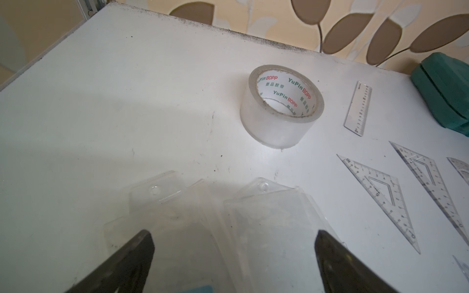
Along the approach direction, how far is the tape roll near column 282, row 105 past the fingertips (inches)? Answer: 7.5 inches
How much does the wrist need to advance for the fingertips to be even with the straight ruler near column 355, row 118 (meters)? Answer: 0.201 meters
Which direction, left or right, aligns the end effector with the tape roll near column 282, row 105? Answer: Right
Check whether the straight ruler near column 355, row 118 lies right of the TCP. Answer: Yes
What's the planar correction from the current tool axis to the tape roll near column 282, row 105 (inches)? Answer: Right 3.0 inches, then up 1.0 inches
